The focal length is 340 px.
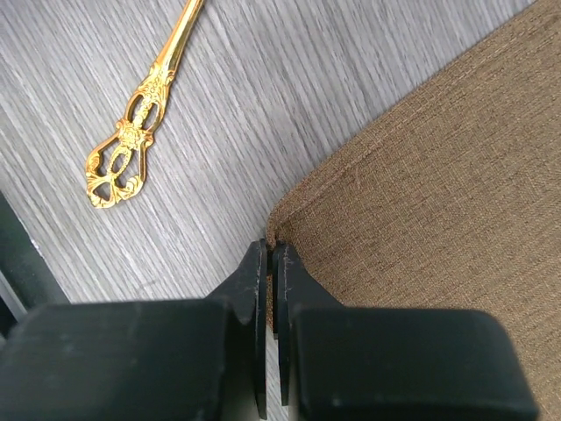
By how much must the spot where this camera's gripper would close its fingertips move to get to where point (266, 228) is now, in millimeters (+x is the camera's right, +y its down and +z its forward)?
(-4, -10, 1)

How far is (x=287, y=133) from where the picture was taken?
0.469 ft

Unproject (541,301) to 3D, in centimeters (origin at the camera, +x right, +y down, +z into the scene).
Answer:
(11.7, 4.1, 15.3)

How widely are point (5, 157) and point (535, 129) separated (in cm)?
22.4

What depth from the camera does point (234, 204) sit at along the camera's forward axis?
0.489ft

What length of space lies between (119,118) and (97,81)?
0.017 meters

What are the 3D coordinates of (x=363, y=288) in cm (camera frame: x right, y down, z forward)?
(3.6, 3.5, 15.4)

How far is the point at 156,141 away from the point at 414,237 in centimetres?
11.8

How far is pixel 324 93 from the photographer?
0.139m

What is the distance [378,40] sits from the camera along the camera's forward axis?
0.443ft

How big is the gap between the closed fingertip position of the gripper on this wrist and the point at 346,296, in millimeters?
38

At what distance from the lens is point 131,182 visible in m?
0.146

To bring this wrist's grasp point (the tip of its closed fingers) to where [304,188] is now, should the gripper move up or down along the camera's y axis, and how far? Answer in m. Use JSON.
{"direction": "up", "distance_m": 0.027}

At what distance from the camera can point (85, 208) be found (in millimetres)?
151

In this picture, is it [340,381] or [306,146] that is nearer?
[340,381]

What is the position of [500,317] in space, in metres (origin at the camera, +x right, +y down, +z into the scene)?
(0.100, 0.049, 0.155)

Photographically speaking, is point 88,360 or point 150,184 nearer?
point 88,360

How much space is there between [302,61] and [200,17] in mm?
44

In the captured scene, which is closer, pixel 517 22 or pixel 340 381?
pixel 340 381

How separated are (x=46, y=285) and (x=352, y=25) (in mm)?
178

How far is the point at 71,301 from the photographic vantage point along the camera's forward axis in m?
0.160

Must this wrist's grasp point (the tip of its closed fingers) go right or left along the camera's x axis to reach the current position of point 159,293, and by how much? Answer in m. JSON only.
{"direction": "left", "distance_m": 0.054}

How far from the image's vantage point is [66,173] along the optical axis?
148mm

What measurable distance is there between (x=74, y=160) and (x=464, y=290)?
0.181 metres

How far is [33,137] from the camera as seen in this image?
145 millimetres
